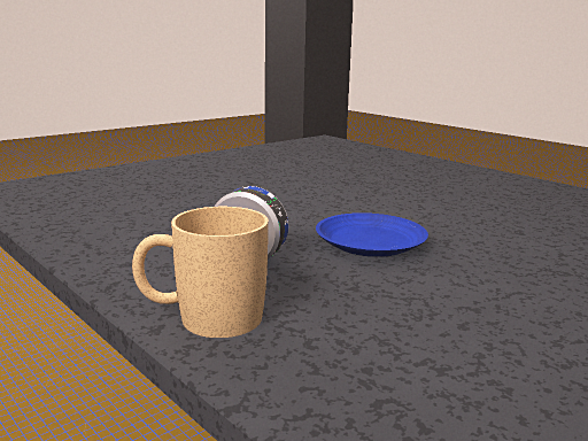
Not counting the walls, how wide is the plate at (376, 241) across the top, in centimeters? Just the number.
12.9

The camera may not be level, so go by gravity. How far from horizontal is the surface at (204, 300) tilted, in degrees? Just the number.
86

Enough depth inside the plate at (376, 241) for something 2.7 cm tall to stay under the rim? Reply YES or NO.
NO

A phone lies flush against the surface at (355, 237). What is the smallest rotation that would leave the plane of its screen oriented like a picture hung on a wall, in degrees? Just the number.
90

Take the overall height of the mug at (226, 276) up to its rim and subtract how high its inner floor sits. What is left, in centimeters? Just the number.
9.0

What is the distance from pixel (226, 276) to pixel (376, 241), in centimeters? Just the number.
29.1

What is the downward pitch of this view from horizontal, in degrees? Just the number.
18

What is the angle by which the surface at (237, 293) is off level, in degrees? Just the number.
87

